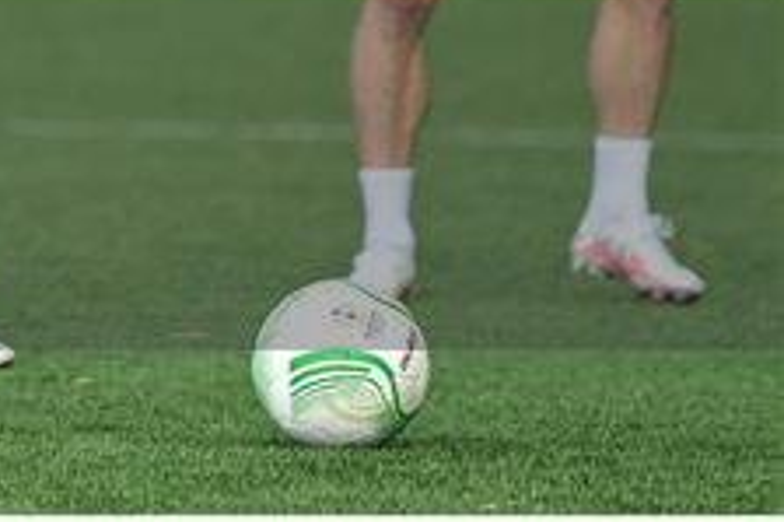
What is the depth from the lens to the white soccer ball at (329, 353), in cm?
1375.0
